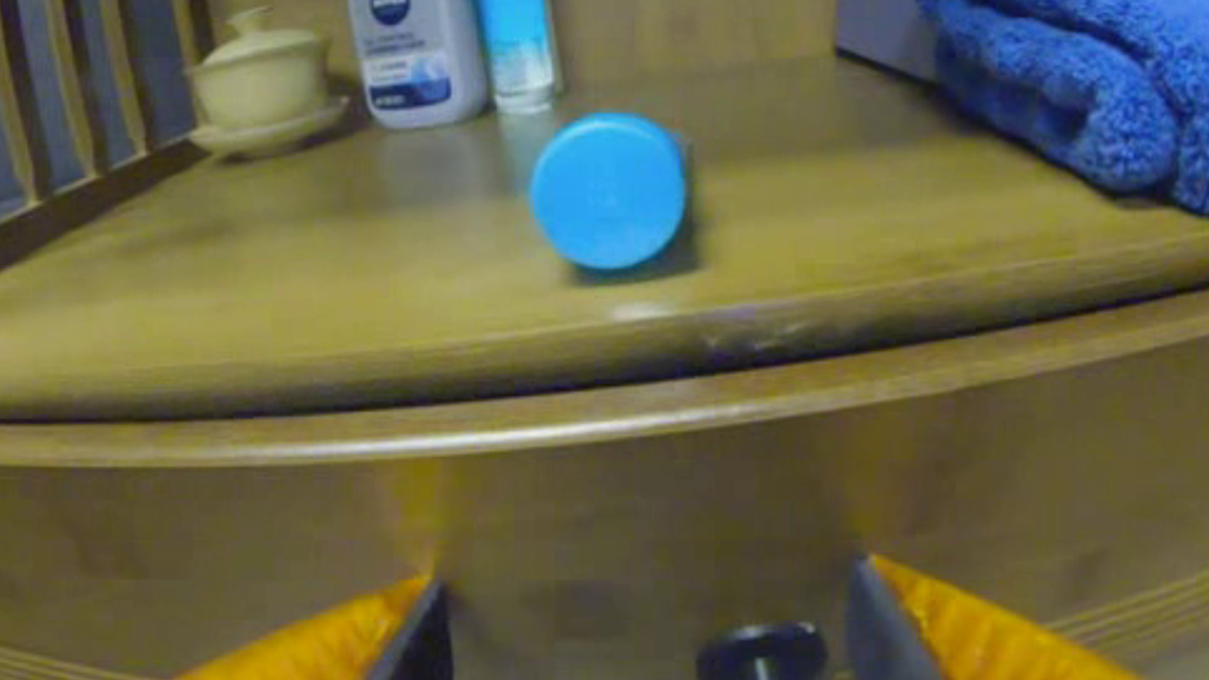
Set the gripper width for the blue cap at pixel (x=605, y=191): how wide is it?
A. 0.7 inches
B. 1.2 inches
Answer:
B. 1.2 inches
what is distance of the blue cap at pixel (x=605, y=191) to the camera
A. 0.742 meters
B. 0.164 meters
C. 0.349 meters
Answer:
B. 0.164 meters
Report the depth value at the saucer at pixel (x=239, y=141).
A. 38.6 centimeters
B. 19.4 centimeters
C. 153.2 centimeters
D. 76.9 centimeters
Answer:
A. 38.6 centimeters
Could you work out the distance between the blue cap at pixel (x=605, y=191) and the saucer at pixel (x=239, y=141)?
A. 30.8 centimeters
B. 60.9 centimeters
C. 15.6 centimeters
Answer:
A. 30.8 centimeters
